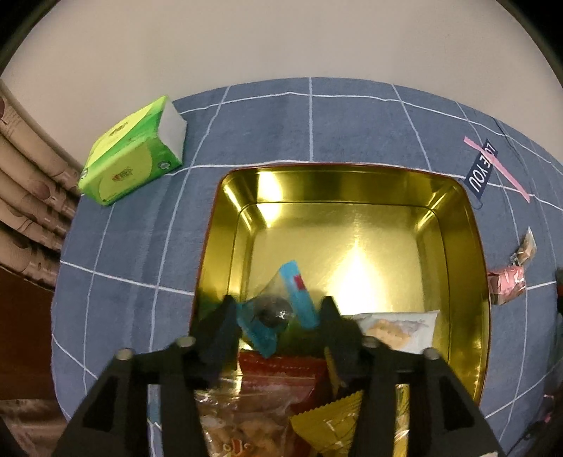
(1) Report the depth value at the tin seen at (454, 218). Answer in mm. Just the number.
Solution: 123
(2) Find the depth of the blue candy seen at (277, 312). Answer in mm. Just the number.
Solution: 120
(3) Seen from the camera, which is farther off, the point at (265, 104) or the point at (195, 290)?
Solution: point at (265, 104)
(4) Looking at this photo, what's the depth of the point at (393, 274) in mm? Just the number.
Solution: 142
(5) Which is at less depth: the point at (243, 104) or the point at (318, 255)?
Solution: point at (318, 255)
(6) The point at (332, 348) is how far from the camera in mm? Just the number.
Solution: 75
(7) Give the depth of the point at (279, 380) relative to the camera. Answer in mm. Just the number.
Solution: 102
